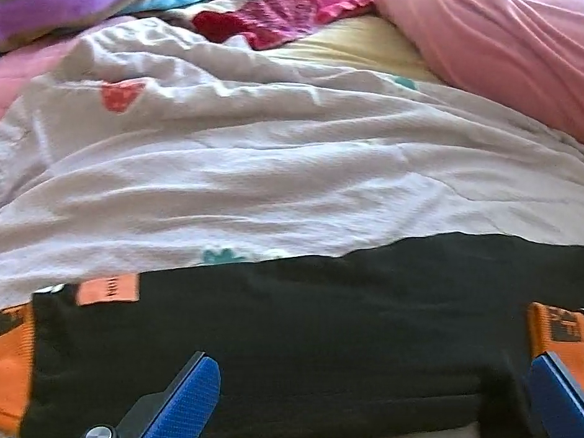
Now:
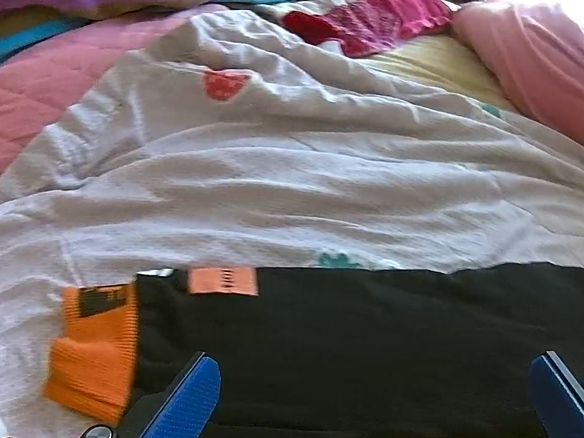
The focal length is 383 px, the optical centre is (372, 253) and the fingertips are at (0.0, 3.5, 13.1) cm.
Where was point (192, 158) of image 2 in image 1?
[85, 174]
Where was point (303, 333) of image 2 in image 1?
[177, 334]
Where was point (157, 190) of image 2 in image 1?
[57, 210]
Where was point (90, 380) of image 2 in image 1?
out of view
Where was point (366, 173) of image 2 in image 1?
[253, 163]
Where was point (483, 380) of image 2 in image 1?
[366, 370]
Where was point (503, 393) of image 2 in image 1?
[386, 383]
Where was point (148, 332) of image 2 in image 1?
[42, 346]
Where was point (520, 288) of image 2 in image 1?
[420, 263]
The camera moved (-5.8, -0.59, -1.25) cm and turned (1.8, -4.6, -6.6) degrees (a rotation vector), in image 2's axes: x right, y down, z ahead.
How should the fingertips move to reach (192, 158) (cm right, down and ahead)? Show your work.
Same point in image 1: (85, 174)
Lens distortion: too large to triangulate
Depth by eye ≈ 26.5 cm
Right of the camera ≈ -13.9 cm
Down from the camera ≈ -7.3 cm
From the fingertips = (right, down, depth) - fingertips = (-13.9, -7.3, 26.5) - (0.0, 3.5, 13.1) = (-13.9, -10.8, 13.4) cm
Between the fingers? no
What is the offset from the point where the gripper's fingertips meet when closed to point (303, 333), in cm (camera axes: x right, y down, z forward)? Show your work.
Same point in image 1: (177, 334)
Lens distortion: too large to triangulate
Depth by eye ≈ 20.8 cm
Right of the camera ≈ -3.9 cm
Down from the camera ≈ 4.5 cm
From the fingertips = (right, down, depth) - fingertips = (-3.9, 4.5, 20.8) - (0.0, 3.5, 13.1) = (-3.9, 1.0, 7.7) cm
Between the fingers? no
